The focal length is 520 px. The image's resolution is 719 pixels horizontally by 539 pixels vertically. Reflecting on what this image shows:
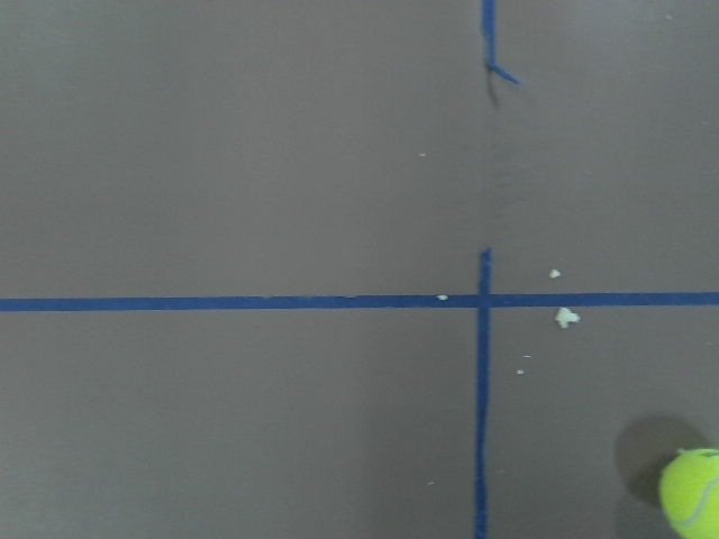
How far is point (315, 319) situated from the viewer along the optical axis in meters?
0.40

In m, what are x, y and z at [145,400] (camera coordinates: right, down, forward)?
(-0.168, 0.101, 0.410)

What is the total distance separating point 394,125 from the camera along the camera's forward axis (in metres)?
0.40

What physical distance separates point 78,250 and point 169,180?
0.09 m

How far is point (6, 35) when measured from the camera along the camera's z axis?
401mm

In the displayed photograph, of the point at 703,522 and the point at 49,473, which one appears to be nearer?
the point at 703,522

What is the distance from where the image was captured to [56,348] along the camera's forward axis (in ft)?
1.34

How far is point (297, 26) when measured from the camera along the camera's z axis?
0.39 metres

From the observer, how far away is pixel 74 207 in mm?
404

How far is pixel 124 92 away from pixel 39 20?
0.09 m

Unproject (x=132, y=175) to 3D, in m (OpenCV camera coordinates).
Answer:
(-0.175, -0.074, 0.402)

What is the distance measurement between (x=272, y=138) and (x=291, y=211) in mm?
57

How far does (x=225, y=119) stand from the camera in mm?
399

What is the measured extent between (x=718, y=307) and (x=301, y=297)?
0.32 m

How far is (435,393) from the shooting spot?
1.322 ft

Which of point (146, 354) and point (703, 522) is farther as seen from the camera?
point (146, 354)

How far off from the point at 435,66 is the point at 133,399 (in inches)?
13.67

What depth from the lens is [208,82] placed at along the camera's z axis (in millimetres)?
398

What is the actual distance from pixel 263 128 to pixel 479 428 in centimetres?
28.4

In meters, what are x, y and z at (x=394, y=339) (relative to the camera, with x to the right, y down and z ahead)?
(0.027, 0.052, 0.402)
